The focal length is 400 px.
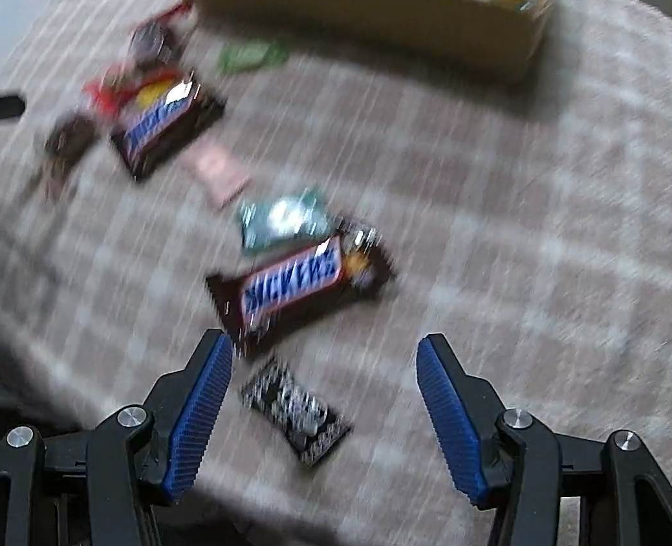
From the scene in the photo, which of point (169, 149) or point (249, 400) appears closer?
point (249, 400)

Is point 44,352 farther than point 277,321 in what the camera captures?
Yes

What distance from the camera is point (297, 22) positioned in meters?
0.23

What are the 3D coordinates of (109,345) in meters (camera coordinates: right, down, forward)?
(-0.132, 0.045, 0.206)

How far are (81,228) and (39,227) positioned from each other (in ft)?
0.16

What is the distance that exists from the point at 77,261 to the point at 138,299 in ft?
0.20

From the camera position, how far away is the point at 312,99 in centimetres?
22.2

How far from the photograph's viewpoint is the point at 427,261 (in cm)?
18.9

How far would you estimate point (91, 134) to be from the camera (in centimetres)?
24.0

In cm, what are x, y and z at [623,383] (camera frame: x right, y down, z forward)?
(14.4, 5.9, 15.7)

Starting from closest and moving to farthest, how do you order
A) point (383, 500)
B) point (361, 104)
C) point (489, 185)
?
point (383, 500) < point (489, 185) < point (361, 104)

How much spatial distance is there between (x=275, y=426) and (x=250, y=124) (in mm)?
171

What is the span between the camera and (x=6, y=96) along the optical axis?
15.8 centimetres

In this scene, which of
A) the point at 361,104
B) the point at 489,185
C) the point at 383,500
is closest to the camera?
the point at 383,500

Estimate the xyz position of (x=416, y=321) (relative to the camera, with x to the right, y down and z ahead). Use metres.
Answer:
(0.038, 0.023, 0.183)

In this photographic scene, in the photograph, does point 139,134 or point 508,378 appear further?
point 139,134

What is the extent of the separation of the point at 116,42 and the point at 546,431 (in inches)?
15.40

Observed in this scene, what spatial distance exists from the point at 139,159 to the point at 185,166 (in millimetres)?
31

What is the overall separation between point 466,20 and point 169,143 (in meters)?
0.19

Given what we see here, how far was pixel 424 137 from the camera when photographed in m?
0.20

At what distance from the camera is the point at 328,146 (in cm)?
21.3

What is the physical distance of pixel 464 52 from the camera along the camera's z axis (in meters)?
0.19

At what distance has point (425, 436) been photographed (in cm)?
17.0
